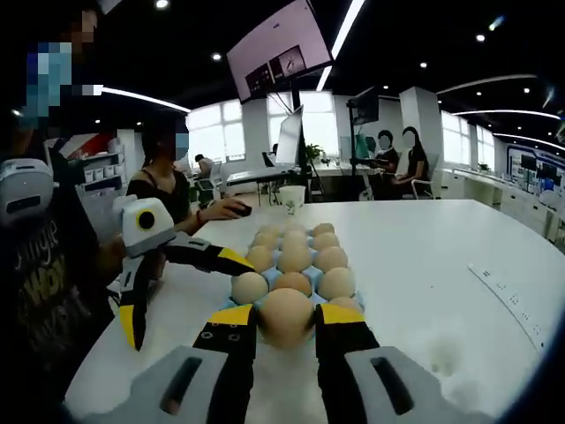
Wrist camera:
Input: In this image, which is closer: the spot at x=403, y=246 or the spot at x=266, y=173?
Options: the spot at x=266, y=173 | the spot at x=403, y=246
Output: the spot at x=403, y=246
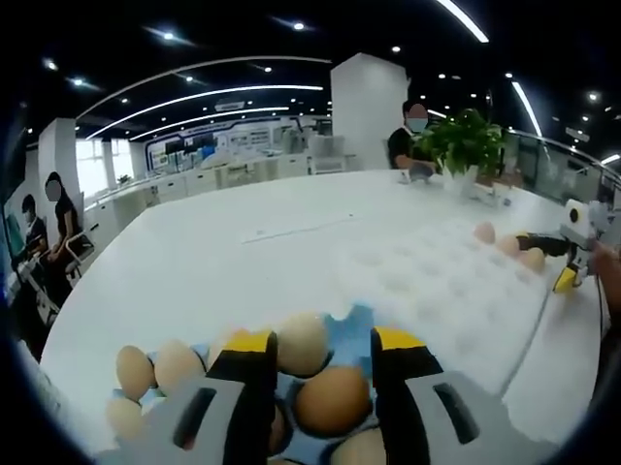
Input: In this image, which is closer: the spot at x=186, y=114 or the spot at x=459, y=317?
Options: the spot at x=459, y=317 | the spot at x=186, y=114
Output: the spot at x=459, y=317
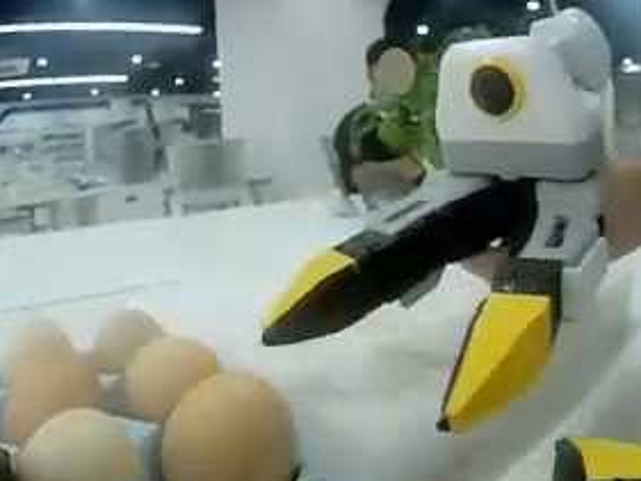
Input: In this image, which is closer: the spot at x=76, y=87 or the spot at x=610, y=470?
Options: the spot at x=76, y=87 | the spot at x=610, y=470
Output: the spot at x=610, y=470
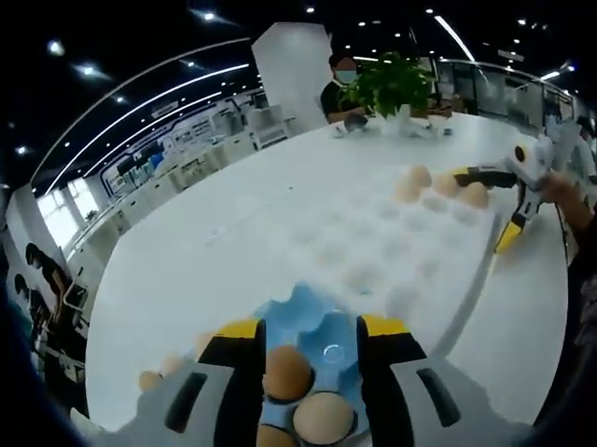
Input: In this image, which is closer: the spot at x=436, y=180 or the spot at x=307, y=101?
Options: the spot at x=436, y=180 | the spot at x=307, y=101
Output: the spot at x=436, y=180
